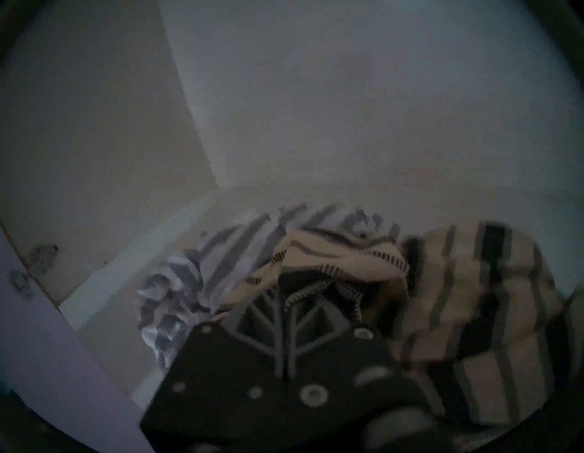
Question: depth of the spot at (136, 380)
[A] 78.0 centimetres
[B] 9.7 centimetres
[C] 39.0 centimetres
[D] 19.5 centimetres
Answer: [D]

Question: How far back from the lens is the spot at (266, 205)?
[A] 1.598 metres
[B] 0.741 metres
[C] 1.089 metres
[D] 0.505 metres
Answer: [D]

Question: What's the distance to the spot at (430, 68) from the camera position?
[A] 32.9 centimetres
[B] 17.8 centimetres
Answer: [A]

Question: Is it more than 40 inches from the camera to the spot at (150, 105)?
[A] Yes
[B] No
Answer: [B]

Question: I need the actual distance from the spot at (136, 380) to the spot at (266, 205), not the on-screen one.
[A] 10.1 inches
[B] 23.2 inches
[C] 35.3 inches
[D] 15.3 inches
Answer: [D]

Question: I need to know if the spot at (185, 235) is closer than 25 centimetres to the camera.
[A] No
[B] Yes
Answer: [A]

